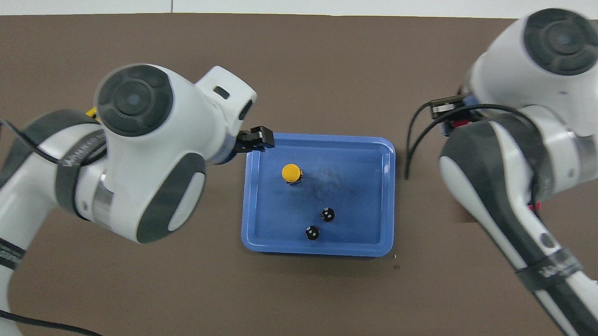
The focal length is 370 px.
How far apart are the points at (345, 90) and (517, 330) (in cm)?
65.9
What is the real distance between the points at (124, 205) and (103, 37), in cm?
72.0
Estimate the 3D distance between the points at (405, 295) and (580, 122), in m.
0.577
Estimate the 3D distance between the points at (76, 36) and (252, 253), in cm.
66.7
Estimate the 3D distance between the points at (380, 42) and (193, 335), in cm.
79.2
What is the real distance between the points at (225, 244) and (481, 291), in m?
0.581
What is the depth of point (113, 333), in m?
0.813
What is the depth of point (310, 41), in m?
0.893
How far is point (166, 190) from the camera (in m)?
0.362
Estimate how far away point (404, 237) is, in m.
0.842
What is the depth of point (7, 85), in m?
0.885
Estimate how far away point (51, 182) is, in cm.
36.5
